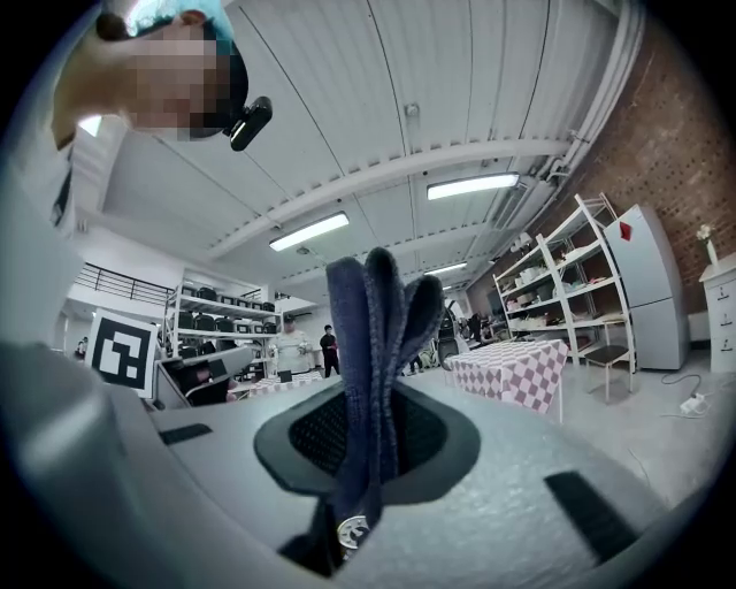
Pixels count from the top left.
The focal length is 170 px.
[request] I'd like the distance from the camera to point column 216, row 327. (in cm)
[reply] 203.4 cm
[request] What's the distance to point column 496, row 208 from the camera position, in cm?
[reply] 270.2 cm
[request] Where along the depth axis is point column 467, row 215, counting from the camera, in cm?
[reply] 290.0 cm
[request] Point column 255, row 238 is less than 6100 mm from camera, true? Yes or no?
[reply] Yes
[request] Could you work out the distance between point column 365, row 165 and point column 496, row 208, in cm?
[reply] 266.4 cm
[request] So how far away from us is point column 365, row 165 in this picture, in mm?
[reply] 1726 mm
